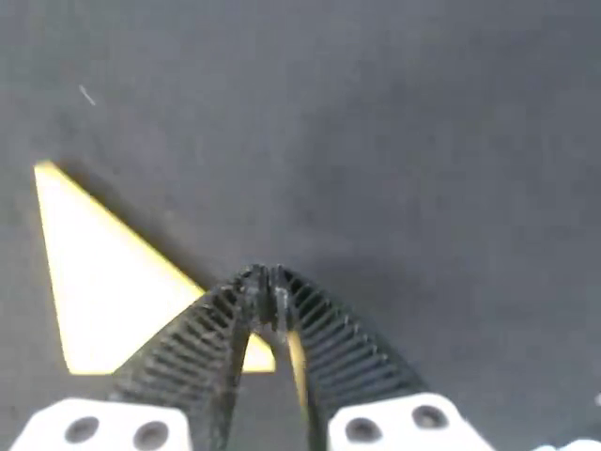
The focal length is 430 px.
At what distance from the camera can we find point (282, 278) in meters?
0.118

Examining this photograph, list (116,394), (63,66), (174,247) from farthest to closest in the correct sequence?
1. (174,247)
2. (63,66)
3. (116,394)

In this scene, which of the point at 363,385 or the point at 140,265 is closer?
the point at 363,385

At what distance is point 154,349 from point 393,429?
0.052 m

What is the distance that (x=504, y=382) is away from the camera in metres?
0.178

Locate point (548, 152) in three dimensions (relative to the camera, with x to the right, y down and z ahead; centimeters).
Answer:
(8.6, -2.2, 14.5)

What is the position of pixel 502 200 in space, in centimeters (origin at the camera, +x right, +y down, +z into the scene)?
(7.3, -0.6, 15.0)

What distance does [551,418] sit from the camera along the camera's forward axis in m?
0.188

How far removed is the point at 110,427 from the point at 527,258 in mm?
147

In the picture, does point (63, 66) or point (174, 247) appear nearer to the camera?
point (63, 66)

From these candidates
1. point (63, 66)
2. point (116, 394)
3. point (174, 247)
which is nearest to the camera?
point (116, 394)

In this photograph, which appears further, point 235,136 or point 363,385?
point 235,136

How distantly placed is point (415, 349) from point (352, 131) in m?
0.090

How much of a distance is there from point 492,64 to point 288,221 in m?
0.081

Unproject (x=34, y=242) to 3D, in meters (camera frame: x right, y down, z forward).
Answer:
(-0.084, 0.008, 0.138)

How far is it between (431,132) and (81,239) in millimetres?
119

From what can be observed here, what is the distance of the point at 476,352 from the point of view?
172mm

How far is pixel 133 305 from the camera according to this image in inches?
5.88

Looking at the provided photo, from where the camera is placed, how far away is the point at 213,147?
0.132 meters

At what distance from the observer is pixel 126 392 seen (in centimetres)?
8.2

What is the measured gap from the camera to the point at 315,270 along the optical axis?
152 millimetres

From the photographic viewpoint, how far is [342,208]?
0.145 meters

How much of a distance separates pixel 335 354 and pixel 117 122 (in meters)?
0.091
